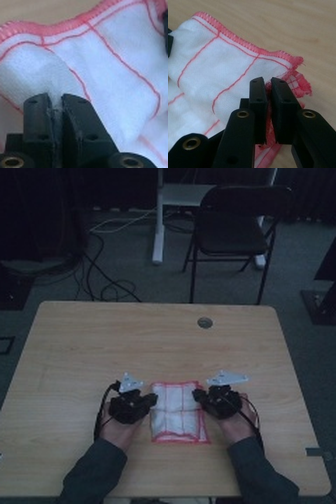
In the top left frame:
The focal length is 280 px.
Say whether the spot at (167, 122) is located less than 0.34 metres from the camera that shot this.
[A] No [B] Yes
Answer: [B]
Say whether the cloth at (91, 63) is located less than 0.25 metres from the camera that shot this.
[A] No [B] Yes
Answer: [B]
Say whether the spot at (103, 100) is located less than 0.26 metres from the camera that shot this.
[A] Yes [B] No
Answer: [A]
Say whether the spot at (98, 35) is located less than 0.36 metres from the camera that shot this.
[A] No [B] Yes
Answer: [B]
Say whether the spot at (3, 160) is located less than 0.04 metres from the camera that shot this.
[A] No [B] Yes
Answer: [A]
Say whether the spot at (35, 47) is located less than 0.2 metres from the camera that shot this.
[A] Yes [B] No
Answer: [A]
